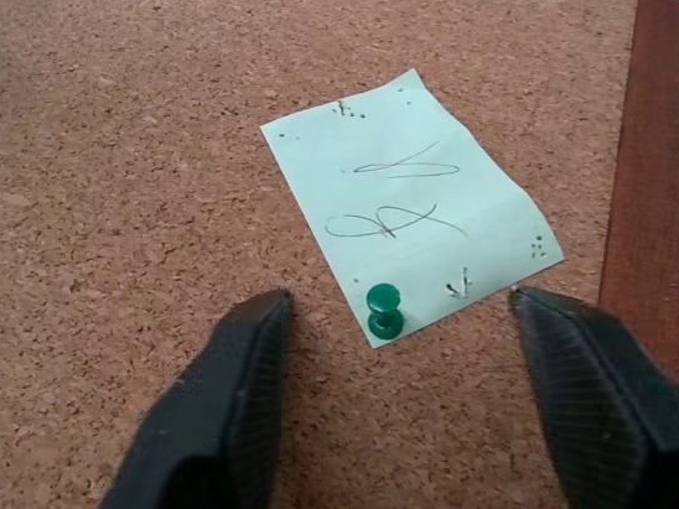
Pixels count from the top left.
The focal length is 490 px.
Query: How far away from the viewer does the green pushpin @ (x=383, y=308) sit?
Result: Maybe 9.7 cm.
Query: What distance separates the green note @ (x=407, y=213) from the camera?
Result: The depth is 12.2 cm.
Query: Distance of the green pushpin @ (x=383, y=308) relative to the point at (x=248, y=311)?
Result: That's roughly 2.6 cm.
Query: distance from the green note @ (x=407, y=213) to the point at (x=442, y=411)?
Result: Straight line: 5.0 cm.
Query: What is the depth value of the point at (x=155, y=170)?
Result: 13.2 cm, roughly.
